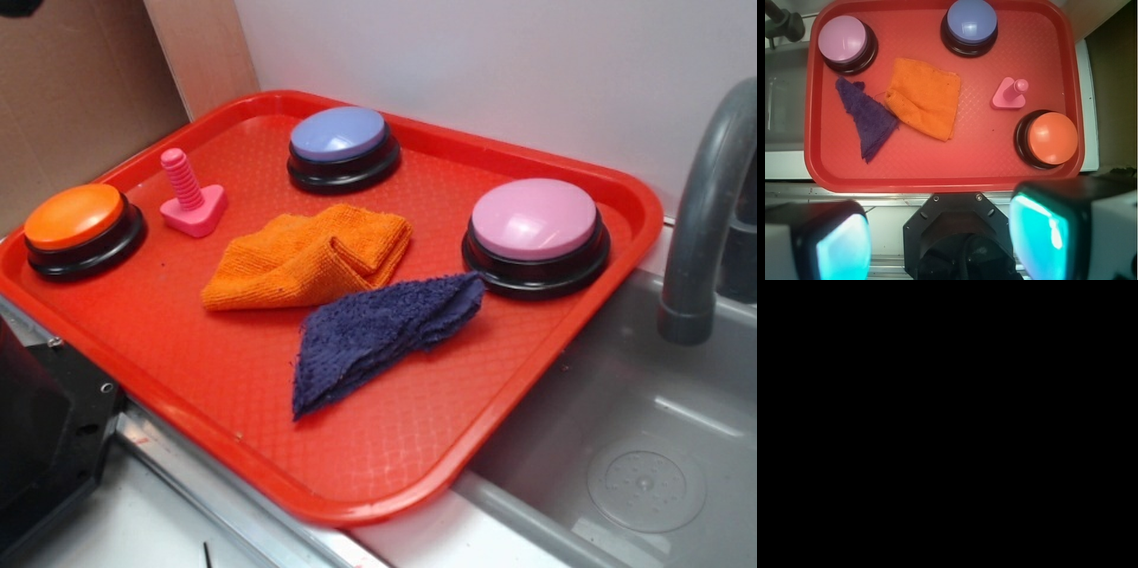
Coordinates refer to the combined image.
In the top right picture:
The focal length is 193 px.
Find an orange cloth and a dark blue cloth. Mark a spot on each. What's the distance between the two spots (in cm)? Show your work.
Orange cloth: pixel (923, 98), depth ≈ 27.2 cm
Dark blue cloth: pixel (866, 118), depth ≈ 28.1 cm
Offset across the image ≈ 8.9 cm
Depth offset = 28.1 - 27.2 = 0.9 cm
Straight-line distance = sqrt(offset across the image^2 + depth offset^2) = sqrt(8.9^2 + 0.9^2) = 8.9 cm
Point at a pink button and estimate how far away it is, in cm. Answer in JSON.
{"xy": [845, 39], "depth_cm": 26.1}
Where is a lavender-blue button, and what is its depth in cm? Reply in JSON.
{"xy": [970, 22], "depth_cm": 26.3}
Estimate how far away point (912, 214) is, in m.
0.285
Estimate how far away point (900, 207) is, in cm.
28.6
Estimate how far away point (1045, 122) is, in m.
0.255
